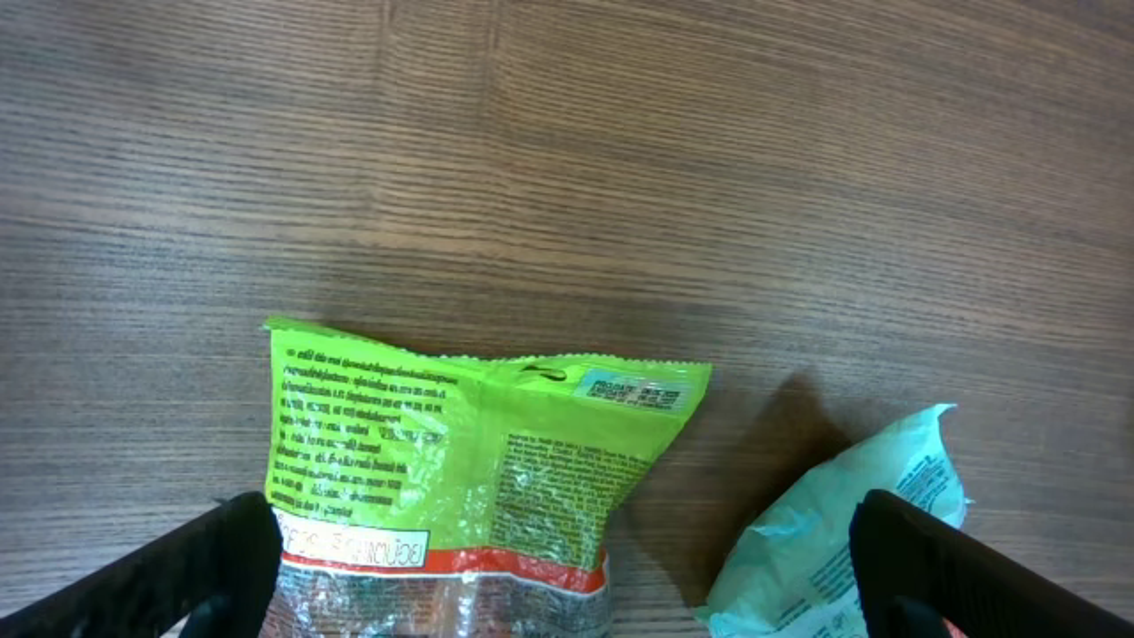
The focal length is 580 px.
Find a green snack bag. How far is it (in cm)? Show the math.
Location: (458, 463)
Edges: (269, 476), (636, 482)
Size in the image = √((636 − 269)² + (482 − 476)²) = 367 px
True size ≈ 11.7 cm
Depth = focal length × true size ÷ size in the image = 580 × 11.7 ÷ 367 = 18.5 cm
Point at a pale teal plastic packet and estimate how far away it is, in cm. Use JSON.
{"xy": [785, 592], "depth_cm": 21.2}
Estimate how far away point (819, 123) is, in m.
0.24
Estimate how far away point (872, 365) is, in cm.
25.4
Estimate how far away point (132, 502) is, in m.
0.18
